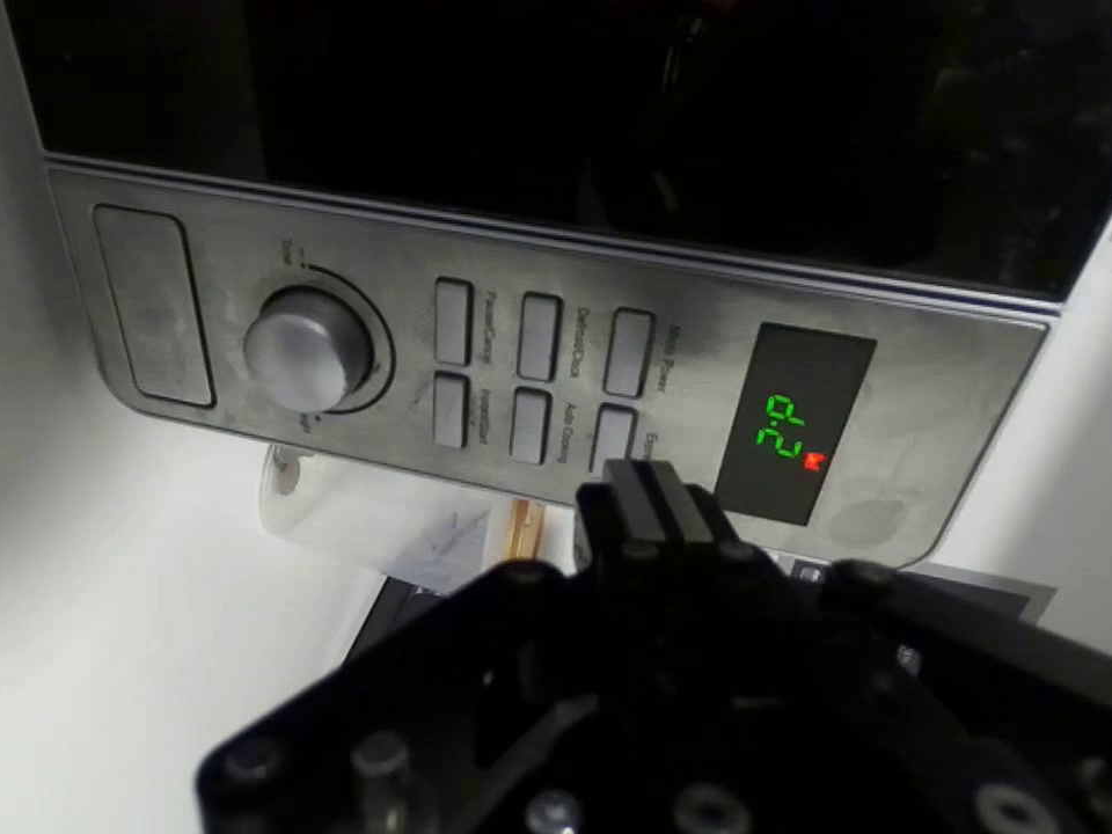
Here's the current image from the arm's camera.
I'm about to grab the round knob. How wide is it?
Options: 4.3 cm | 3.0 cm
3.0 cm
Compute the depth of the microwave in camera coordinates.
Options: 19.0 cm | 28.6 cm
19.0 cm
Let me know the depth of the green display located at [778, 401].
Options: 19.3 cm | 31.6 cm
19.3 cm
